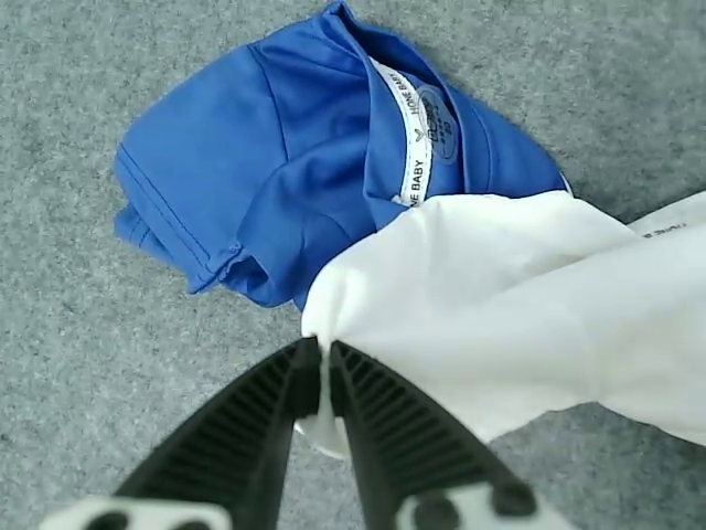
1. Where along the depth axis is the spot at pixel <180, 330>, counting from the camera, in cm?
27.1
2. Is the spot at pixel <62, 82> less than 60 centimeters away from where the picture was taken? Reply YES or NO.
YES
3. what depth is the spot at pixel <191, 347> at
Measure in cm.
26.9
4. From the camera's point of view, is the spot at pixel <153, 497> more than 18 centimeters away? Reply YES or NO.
NO
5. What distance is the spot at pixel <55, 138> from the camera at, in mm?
291
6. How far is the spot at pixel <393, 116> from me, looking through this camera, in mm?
203
